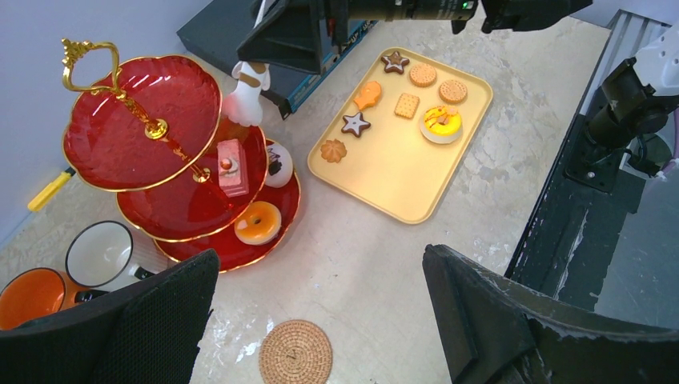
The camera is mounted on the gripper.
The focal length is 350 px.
If the gripper shifted slightly right, as seen from its camera, would its distance to the white mug become larger or smaller?
larger
Would a block dropped immediately to the image-left of the white mug crowd the space between the white mug and the glazed donut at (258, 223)?
no
